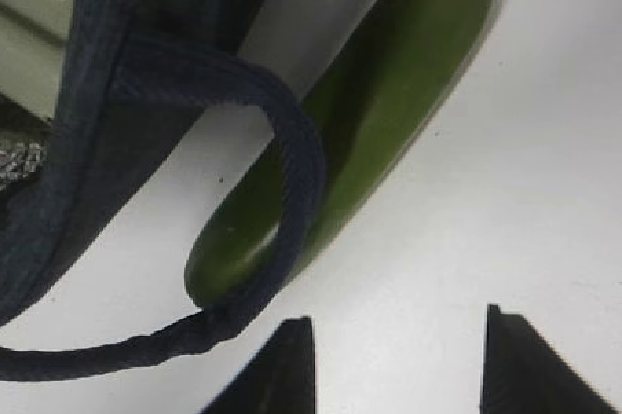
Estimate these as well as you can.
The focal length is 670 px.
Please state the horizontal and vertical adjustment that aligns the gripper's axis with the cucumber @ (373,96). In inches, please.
left: 0.2, up: 0.6
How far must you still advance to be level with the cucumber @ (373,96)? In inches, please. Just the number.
5.4
